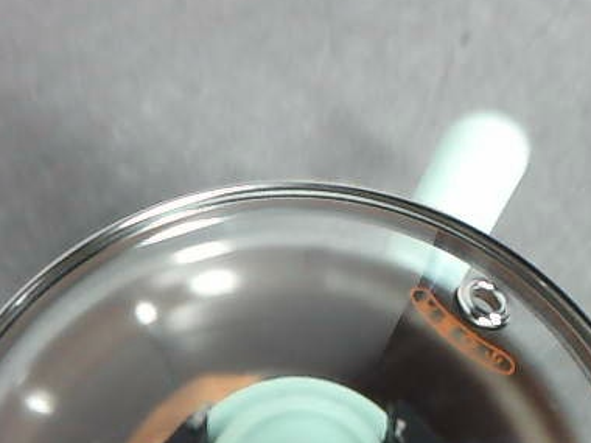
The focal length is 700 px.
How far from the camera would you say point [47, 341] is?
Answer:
16.4 cm or so.
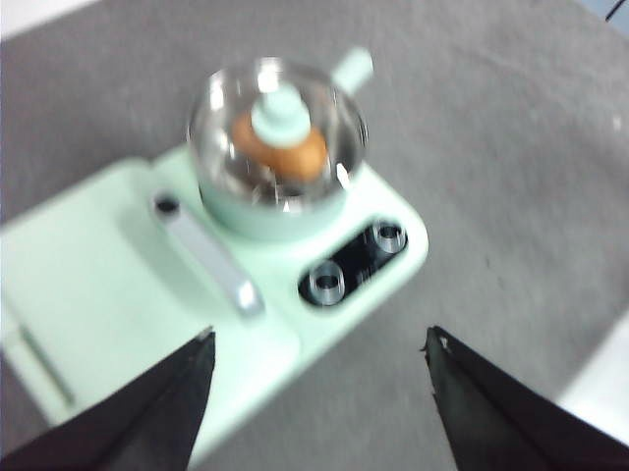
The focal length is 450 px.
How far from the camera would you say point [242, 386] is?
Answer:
35.6 cm or so.
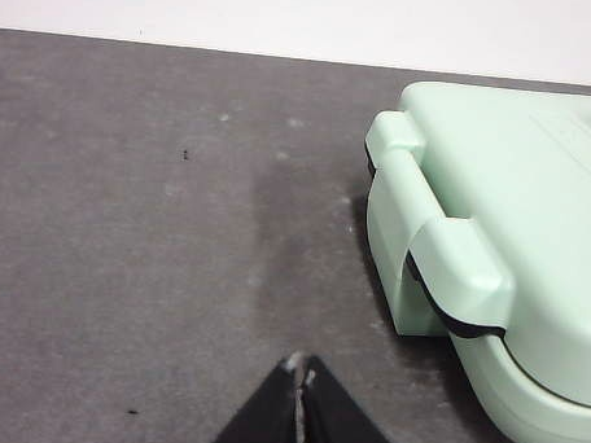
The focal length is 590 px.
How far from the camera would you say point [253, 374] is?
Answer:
27.2 cm or so.
